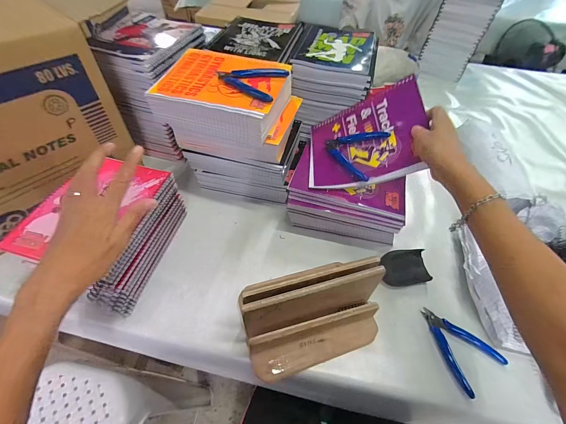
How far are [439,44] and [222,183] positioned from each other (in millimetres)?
843

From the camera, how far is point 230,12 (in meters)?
1.210

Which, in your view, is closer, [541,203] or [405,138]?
[405,138]

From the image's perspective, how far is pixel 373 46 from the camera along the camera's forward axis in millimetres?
560

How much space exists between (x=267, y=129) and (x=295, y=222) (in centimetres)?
19.5

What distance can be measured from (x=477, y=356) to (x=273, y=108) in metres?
0.487

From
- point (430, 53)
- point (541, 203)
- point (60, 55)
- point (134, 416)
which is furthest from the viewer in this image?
point (430, 53)

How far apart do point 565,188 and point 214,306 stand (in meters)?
0.813

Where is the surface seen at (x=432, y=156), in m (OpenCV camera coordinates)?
(0.190, -0.071, 0.351)

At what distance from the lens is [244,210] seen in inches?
22.50

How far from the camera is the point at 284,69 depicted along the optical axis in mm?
472

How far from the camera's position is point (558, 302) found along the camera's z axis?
0.250 m

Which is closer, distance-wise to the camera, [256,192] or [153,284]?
[153,284]

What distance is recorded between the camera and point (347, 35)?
589 millimetres

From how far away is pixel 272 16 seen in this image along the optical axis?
1.242 metres

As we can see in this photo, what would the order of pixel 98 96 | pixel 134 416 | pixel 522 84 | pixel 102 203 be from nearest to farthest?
pixel 102 203, pixel 98 96, pixel 134 416, pixel 522 84

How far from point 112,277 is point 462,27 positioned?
43.88 inches

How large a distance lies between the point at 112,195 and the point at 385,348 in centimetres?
42.8

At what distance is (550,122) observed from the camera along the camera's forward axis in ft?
2.652

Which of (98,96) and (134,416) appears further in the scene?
(134,416)

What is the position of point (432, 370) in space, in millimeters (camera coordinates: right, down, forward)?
(217, 231, 399)

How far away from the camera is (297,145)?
620mm

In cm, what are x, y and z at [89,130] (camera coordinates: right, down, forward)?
(-33.4, -14.0, 47.5)
